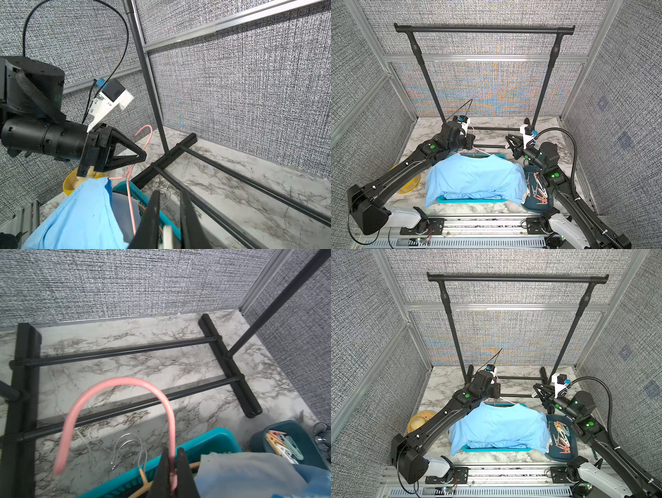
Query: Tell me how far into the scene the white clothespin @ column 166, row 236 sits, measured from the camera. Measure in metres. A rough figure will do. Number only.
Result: 0.06
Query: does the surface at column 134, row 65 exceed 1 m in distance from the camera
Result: nope
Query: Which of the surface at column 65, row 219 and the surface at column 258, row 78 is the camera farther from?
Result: surface at column 258, row 78
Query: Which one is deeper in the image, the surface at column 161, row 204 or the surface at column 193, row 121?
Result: surface at column 193, row 121
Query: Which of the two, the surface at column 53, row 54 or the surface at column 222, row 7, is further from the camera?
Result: surface at column 53, row 54
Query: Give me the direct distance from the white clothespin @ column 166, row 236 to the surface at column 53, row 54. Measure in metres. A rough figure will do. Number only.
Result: 0.78
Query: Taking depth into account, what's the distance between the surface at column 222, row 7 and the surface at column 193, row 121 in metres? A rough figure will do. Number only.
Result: 0.49
